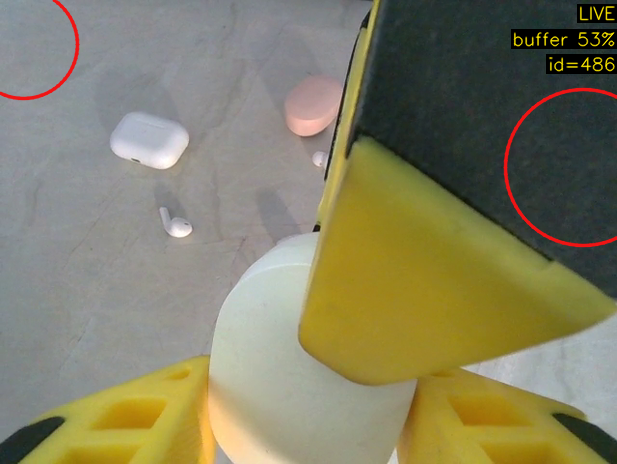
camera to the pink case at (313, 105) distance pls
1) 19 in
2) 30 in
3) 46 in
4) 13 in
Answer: 4) 13 in
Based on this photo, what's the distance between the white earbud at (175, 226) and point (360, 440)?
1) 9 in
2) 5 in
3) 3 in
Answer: 1) 9 in
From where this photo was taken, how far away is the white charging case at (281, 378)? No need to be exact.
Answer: 3 in
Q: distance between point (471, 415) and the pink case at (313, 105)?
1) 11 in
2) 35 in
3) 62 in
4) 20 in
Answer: 1) 11 in
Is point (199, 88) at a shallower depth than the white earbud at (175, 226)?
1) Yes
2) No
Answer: 2) No
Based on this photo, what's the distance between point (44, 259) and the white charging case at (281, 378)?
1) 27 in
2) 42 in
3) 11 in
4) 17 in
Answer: 3) 11 in
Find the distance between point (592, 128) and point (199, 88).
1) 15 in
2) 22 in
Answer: 1) 15 in
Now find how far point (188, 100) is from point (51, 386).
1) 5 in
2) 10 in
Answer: 2) 10 in
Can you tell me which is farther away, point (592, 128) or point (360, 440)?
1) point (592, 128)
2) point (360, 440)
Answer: 2) point (360, 440)
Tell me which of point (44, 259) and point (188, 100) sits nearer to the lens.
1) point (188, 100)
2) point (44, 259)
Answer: 2) point (44, 259)
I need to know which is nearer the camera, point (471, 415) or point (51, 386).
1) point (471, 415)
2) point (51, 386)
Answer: 1) point (471, 415)
